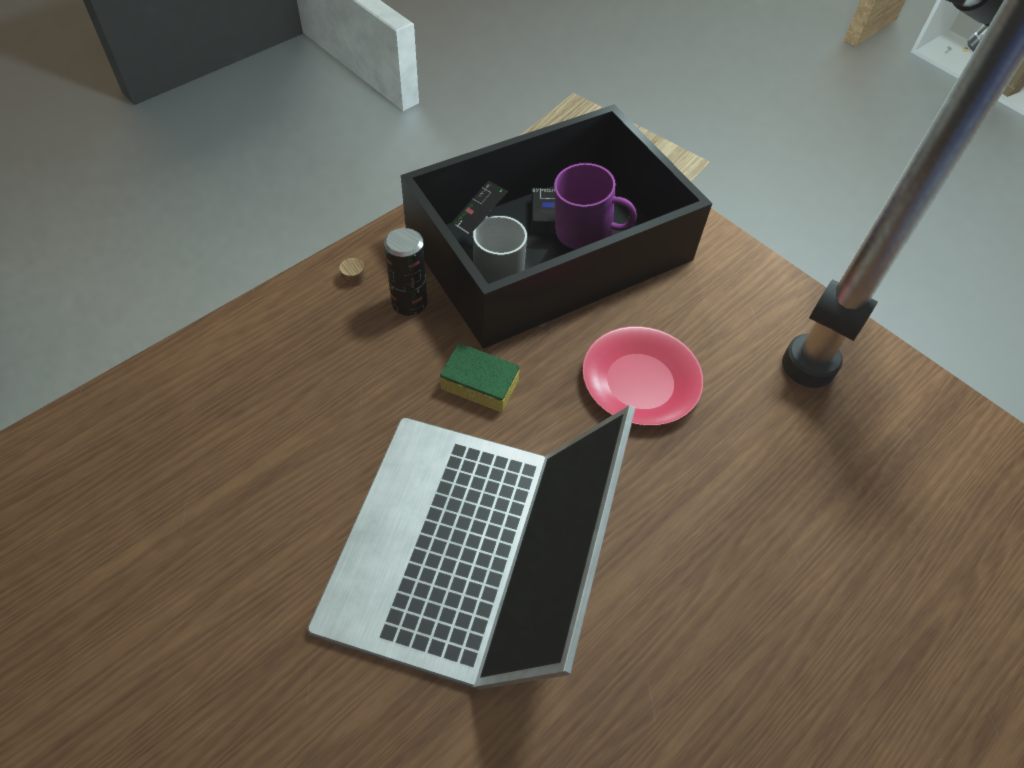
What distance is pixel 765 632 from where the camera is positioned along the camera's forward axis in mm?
909

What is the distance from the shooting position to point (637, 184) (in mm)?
1274

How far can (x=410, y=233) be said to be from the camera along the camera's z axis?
106.3 cm

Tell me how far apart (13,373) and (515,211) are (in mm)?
1300

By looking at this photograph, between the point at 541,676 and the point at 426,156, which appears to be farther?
the point at 426,156

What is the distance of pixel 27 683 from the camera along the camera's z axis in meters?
0.843

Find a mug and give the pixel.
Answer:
(499, 241)

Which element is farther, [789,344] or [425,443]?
[789,344]

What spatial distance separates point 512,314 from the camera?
1095mm

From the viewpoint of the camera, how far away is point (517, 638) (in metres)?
0.816

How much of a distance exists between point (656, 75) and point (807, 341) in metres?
1.773

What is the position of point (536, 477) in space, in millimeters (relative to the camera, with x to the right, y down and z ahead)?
(31, 120, 997)

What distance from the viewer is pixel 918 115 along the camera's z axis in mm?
2508

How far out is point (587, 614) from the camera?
91.2cm

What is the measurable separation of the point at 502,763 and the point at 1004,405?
1632 millimetres

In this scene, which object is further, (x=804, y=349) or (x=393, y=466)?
(x=804, y=349)

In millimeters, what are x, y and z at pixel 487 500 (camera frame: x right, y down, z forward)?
(-31, 146, 975)

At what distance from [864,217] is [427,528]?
181.3cm

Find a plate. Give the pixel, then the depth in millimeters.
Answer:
(643, 374), 1106 millimeters
